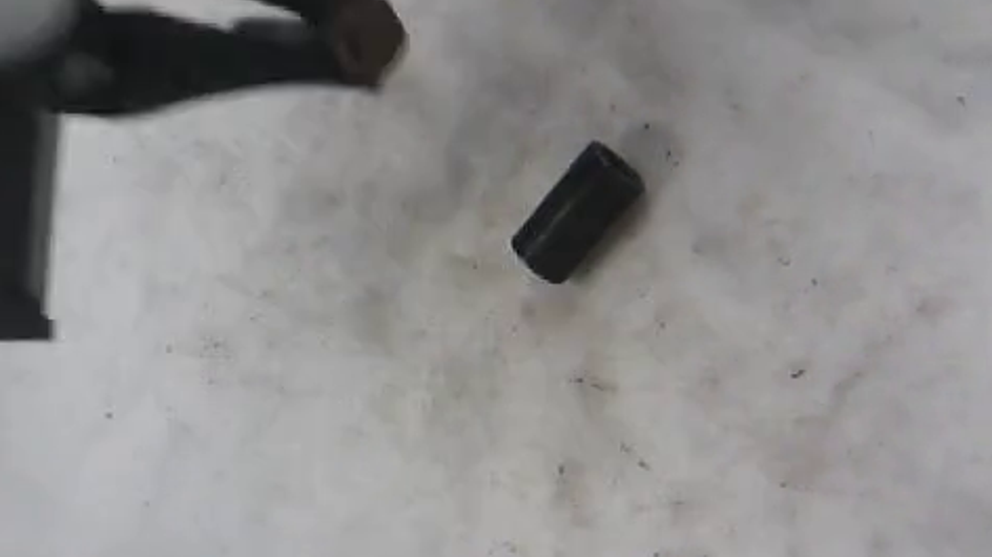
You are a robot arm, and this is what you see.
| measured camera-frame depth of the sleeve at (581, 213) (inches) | 10.2 |
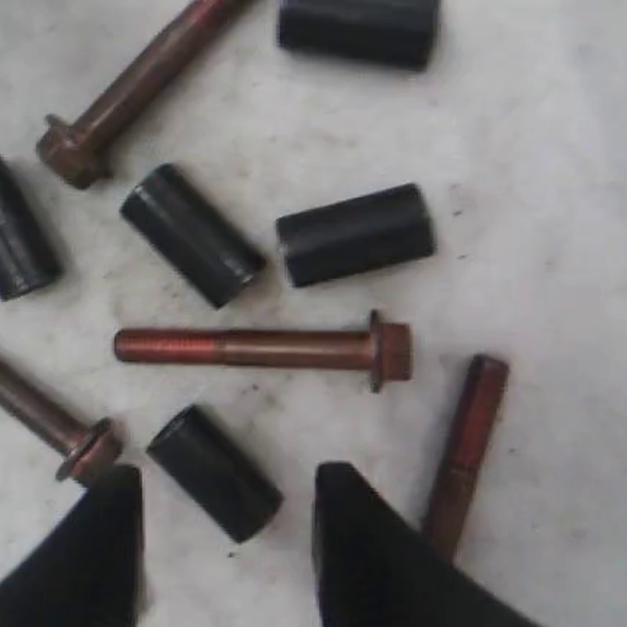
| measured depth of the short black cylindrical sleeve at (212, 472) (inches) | 7.1 |
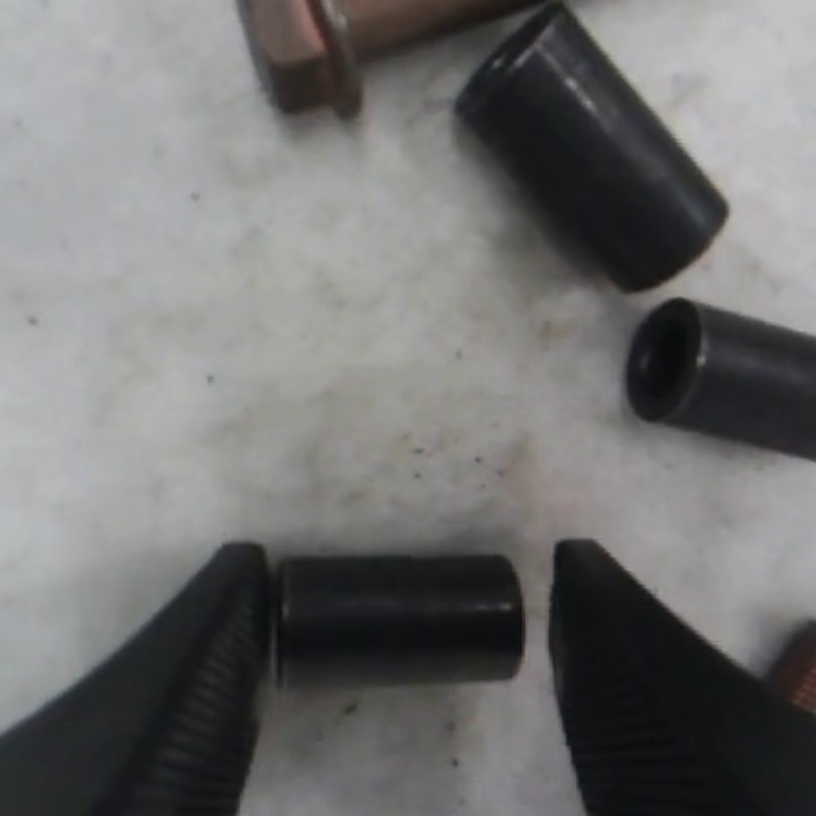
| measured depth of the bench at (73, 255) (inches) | 4.3 |
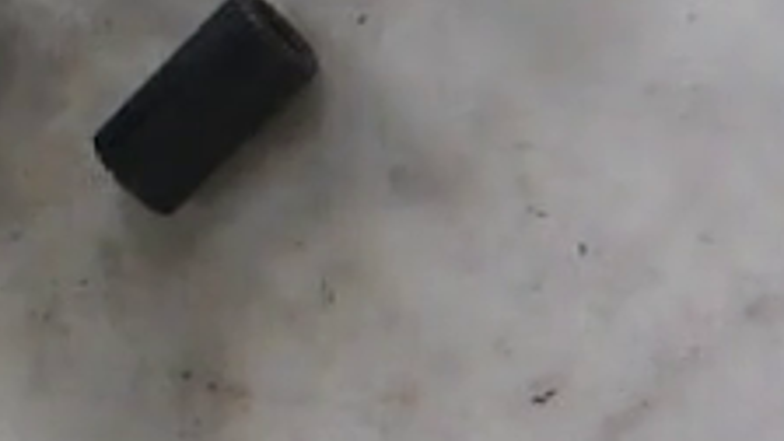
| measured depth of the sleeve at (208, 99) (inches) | 10.3 |
